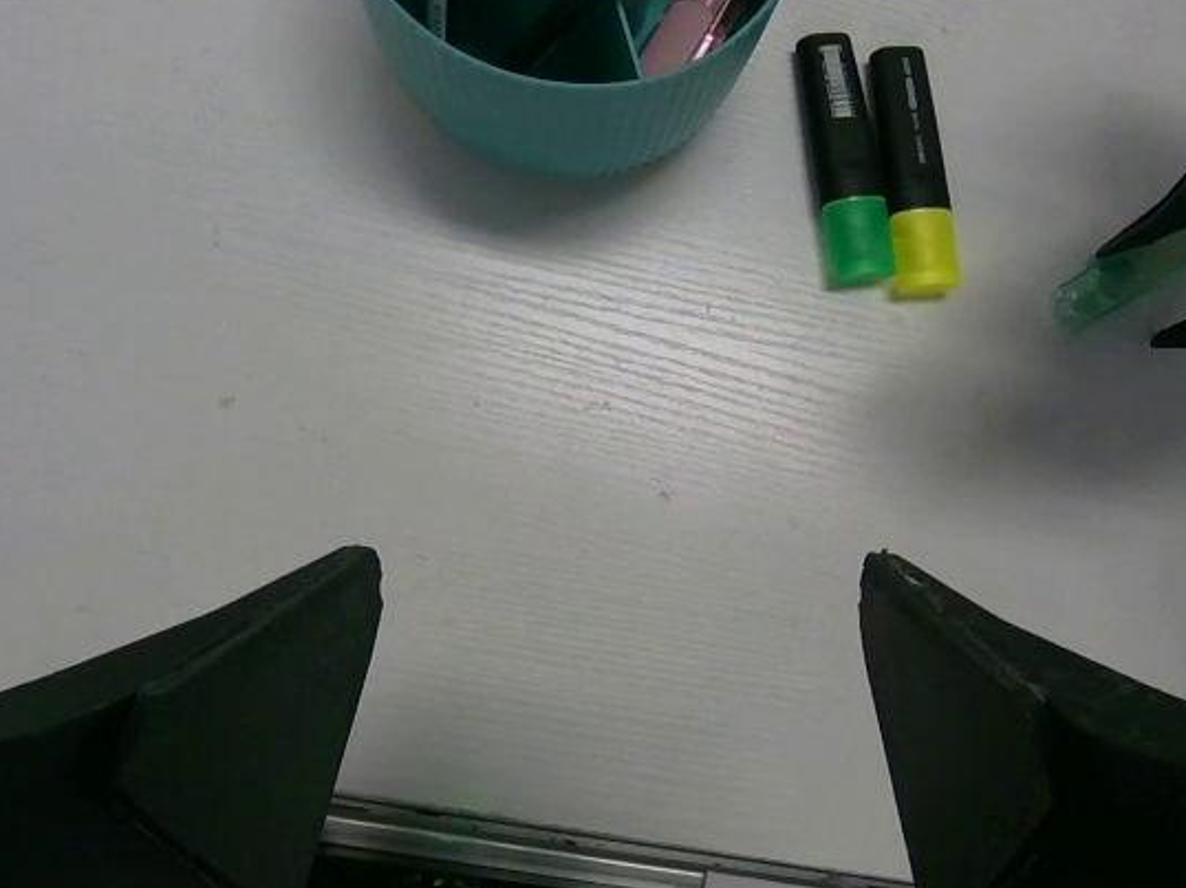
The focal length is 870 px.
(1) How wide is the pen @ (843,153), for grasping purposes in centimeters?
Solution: 2.6 cm
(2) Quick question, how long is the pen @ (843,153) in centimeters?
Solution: 10.5 cm
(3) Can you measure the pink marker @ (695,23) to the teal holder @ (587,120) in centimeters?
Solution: 6.3 cm
